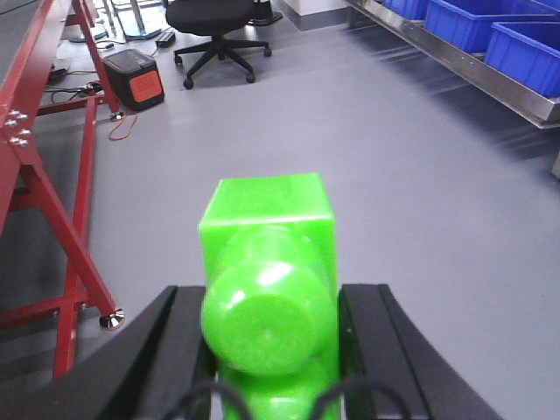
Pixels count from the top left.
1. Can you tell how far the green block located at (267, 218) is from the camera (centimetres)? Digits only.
10.0
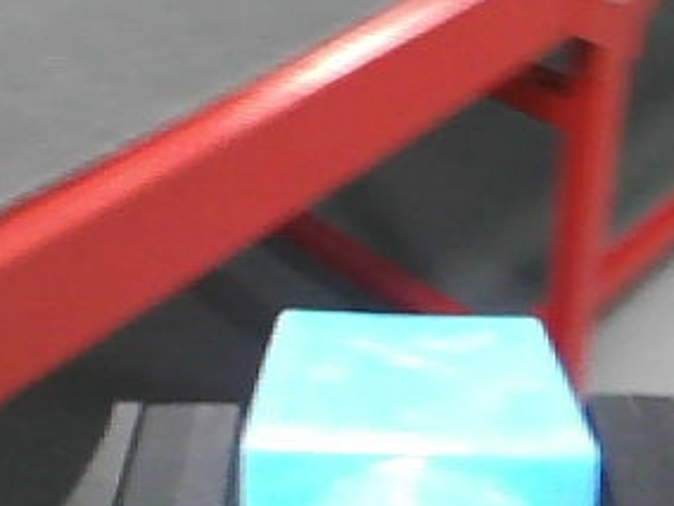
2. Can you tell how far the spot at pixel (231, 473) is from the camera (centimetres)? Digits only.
10.6
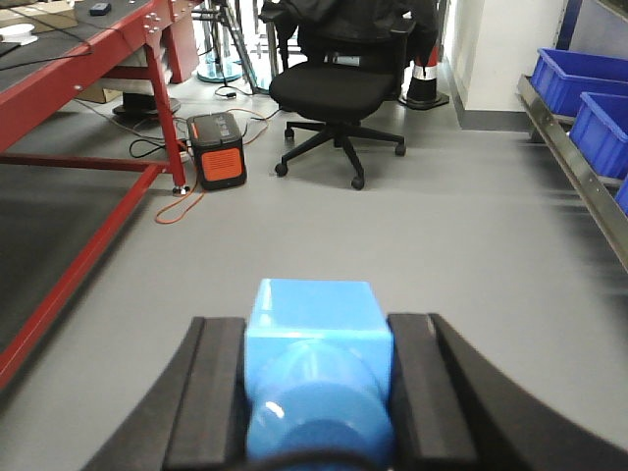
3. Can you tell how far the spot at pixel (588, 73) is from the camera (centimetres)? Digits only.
207.5
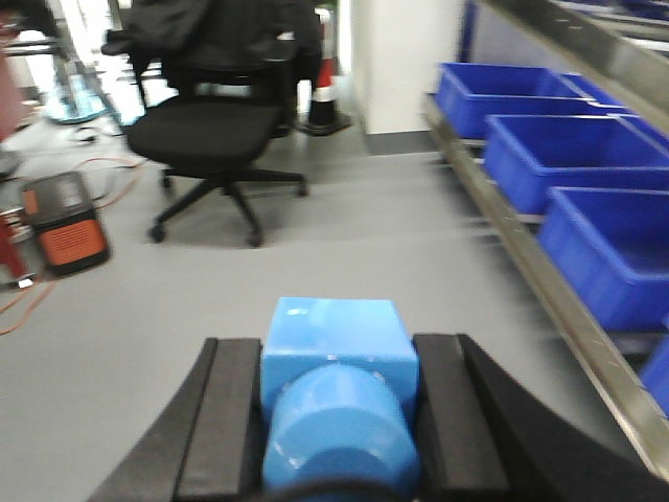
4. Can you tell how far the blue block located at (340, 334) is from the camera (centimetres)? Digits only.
10.6
